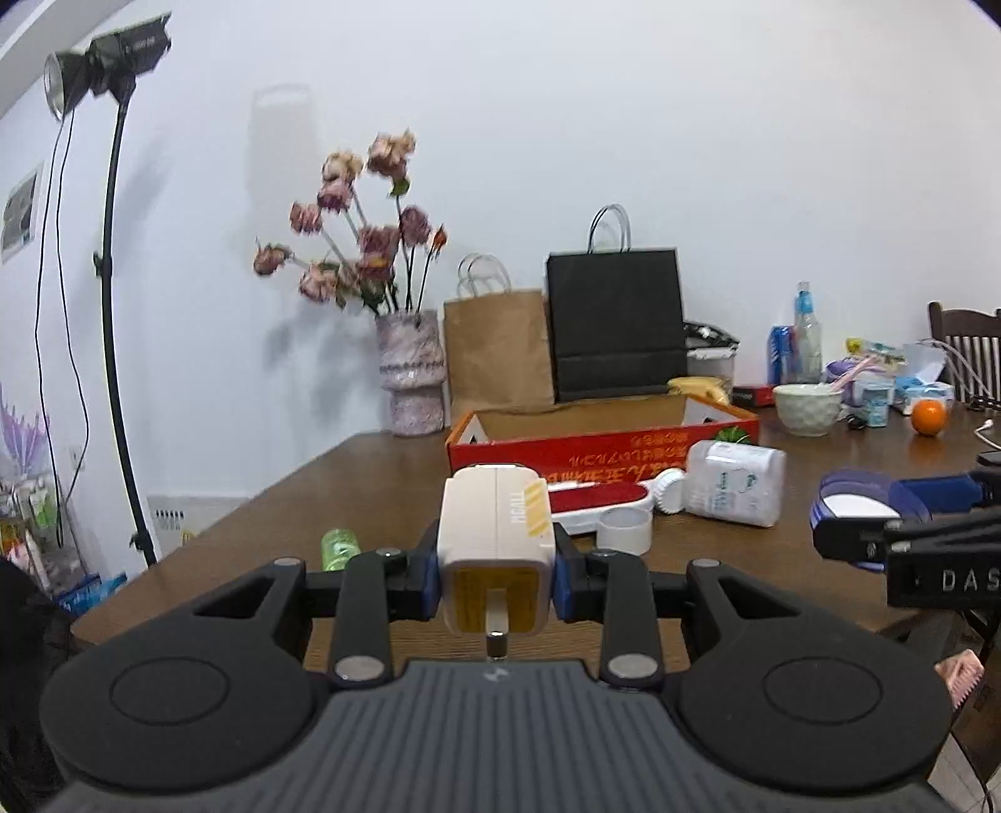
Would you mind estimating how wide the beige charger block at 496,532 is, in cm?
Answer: The width of the beige charger block at 496,532 is 3.1 cm.
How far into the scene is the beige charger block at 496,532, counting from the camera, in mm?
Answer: The beige charger block at 496,532 sits 125 mm from the camera.
